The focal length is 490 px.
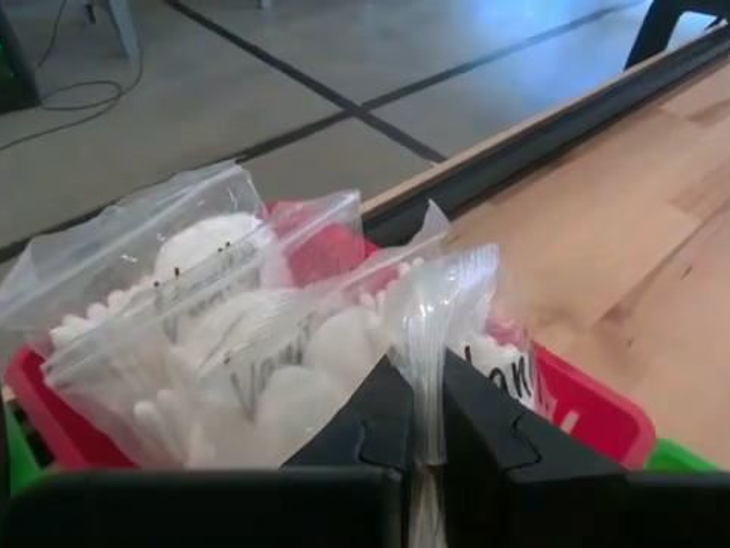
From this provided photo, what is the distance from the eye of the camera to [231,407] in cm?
12.3

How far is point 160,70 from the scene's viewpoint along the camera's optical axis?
2477 mm

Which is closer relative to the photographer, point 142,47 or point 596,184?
point 596,184

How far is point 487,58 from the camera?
2563 mm

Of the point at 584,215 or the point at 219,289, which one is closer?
the point at 219,289

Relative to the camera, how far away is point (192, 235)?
0.517 feet

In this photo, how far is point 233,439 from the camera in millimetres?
121

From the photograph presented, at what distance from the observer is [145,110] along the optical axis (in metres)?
2.181

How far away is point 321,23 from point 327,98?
95.1cm

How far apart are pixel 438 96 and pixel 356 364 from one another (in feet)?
7.631

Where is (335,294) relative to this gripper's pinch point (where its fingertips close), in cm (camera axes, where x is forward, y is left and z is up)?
(3.4, 2.2, 1.4)

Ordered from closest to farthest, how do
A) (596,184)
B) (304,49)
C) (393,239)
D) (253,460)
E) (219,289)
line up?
(253,460) → (219,289) → (393,239) → (596,184) → (304,49)

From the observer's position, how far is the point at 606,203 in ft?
0.968

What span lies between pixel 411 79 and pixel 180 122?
108.8 cm

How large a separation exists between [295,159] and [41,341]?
184.1 cm

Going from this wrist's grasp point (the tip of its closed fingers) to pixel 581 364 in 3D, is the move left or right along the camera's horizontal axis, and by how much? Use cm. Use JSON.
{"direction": "right", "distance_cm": 8.2}

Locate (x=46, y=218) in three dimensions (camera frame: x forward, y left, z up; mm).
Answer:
(1664, 1065, 186)

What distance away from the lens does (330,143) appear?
1.977 meters

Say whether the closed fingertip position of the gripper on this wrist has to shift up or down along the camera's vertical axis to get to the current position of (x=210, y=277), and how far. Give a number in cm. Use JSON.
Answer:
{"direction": "up", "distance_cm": 1.9}

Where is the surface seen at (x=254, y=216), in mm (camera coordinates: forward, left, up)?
(175, 39, 20)

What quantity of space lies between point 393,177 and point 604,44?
1784 millimetres

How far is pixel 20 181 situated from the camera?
71.43 inches

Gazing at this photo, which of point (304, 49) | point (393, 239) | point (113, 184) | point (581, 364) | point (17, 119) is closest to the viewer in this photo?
point (581, 364)

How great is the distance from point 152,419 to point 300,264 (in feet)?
0.217

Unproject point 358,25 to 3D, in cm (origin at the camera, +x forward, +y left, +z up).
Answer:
(292.1, 4.0, 147.5)

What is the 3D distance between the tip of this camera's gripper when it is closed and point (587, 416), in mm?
64
